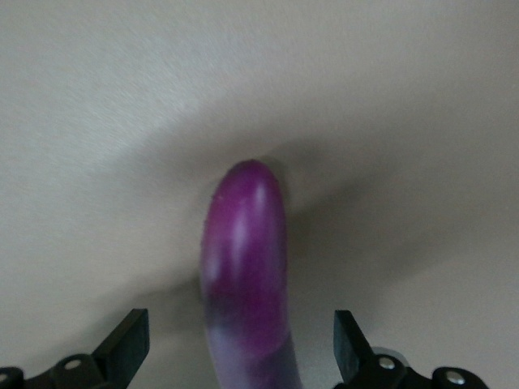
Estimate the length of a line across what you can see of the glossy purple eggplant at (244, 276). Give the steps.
Physical size ≈ 3.8 cm
Endpoints: (201, 281), (285, 273)
Apparent size = √((285 − 201)² + (281 − 273)²) = 84 px
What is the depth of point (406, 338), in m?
0.188
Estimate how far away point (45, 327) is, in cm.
16.1
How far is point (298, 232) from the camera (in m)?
0.165
